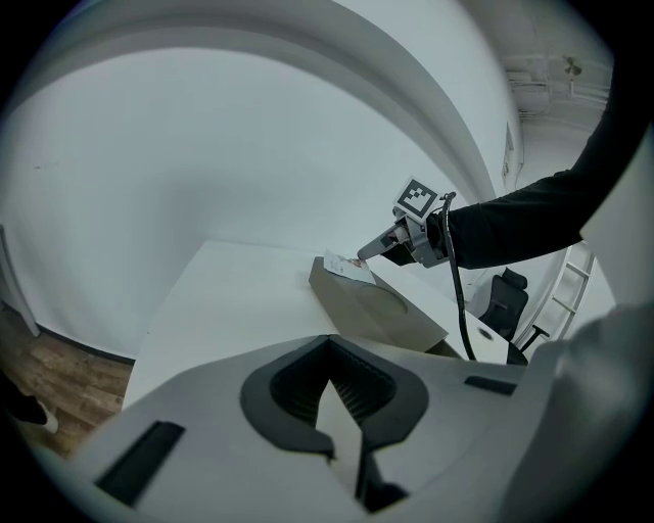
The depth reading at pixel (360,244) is 62.4cm.
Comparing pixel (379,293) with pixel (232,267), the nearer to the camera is pixel (379,293).
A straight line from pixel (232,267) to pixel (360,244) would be 47.4cm long.
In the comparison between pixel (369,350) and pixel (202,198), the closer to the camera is pixel (369,350).
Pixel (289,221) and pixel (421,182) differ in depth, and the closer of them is pixel (421,182).
